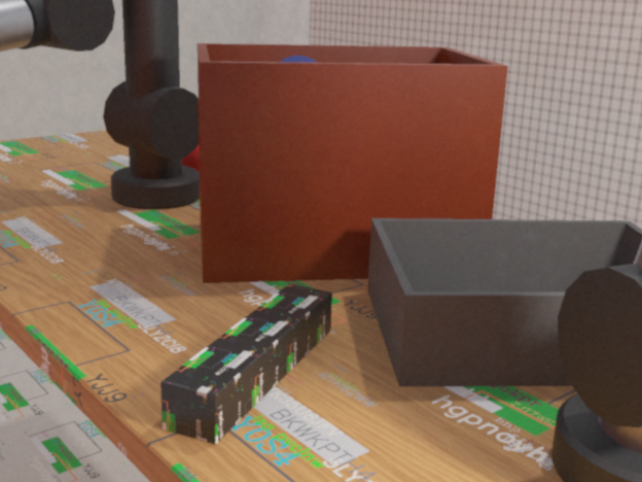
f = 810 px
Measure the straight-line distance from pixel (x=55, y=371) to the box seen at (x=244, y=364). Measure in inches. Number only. 7.4
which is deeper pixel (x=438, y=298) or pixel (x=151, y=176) pixel (x=151, y=176)
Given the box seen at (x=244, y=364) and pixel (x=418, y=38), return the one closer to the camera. box seen at (x=244, y=364)
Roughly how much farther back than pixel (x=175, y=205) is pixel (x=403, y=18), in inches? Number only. 20.6
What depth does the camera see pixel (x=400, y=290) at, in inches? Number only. 24.5
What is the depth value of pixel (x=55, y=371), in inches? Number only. 26.1
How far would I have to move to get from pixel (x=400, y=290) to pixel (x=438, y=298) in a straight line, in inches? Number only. 1.3
